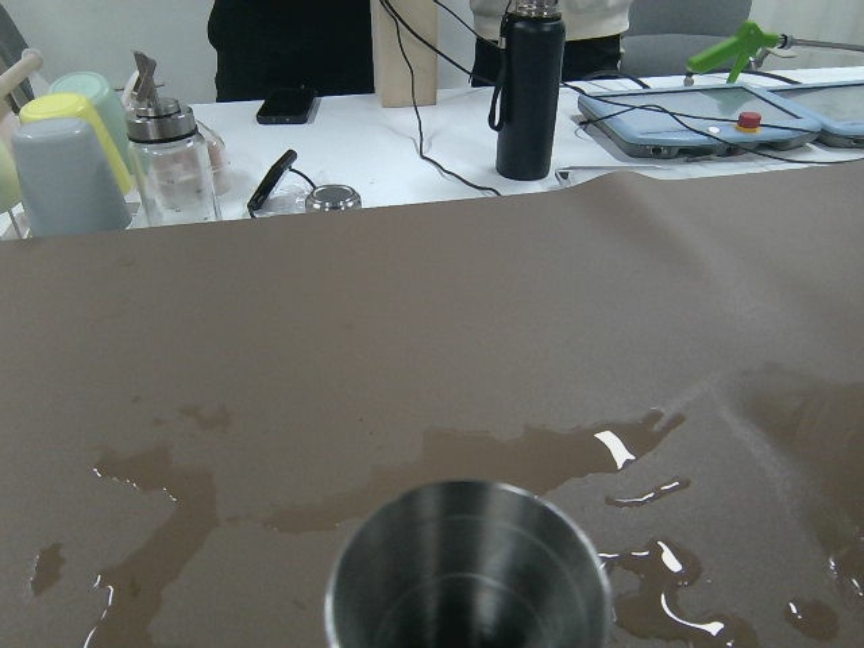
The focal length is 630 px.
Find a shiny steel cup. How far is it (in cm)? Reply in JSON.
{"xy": [461, 563], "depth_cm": 19.9}
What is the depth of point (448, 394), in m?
0.32
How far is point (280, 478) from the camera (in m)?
0.28
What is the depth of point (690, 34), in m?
2.13
